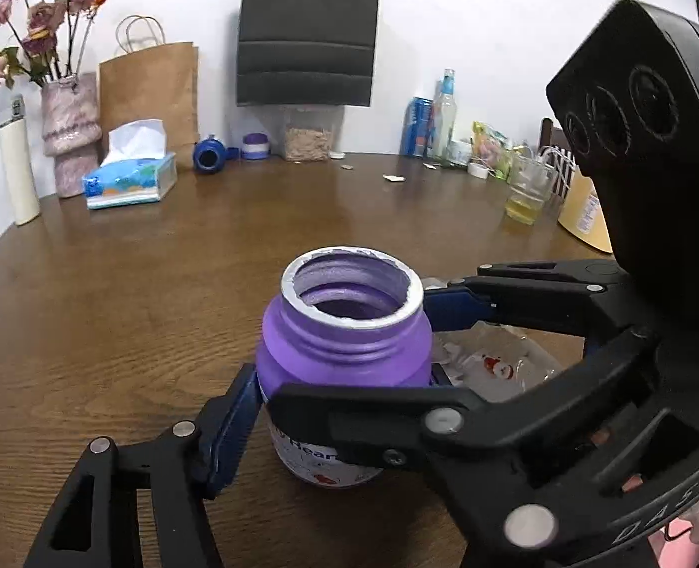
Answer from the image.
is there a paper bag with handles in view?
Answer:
yes, there is
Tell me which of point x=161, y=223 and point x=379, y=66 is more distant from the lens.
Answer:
Point x=379, y=66.
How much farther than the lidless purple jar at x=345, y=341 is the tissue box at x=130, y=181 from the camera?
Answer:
26.4 cm.
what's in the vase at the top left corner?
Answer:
flowers, they look dried
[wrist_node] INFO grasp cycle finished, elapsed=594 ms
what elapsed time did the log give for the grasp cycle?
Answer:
594 ms
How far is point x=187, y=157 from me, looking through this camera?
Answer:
49.6 cm.
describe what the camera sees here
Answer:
A black gripper holds an open purple container over a brown wooden table, with flowers, tissues, a paper bag, bottles and other clutter along the far side.
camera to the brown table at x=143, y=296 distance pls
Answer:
21.7 cm.
